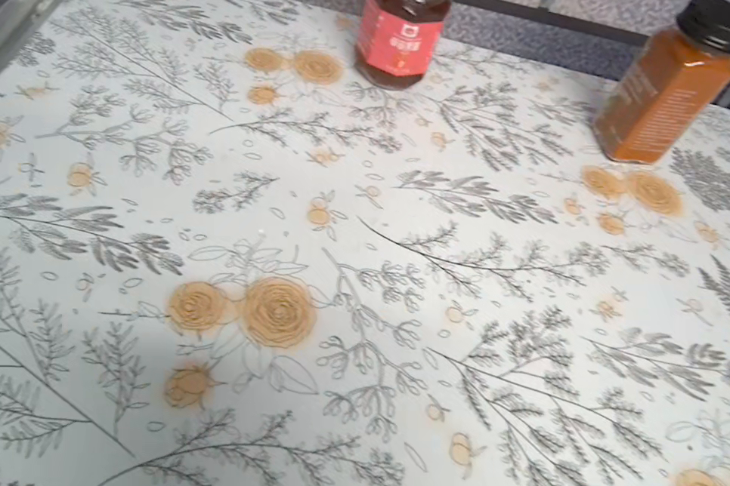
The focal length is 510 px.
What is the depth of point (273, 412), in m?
0.23
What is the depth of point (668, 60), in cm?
33.3
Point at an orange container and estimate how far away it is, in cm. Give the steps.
Position in the image: (682, 70)
Opposite edges: (642, 52), (703, 107)
Apparent size = √((703 − 642)² + (107 − 52)²) = 82 px
True size ≈ 5.3 cm
Distance from the camera = focal length × true size ÷ apparent size = 510 × 5.3 ÷ 82 = 33.0 cm
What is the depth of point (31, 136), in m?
0.30
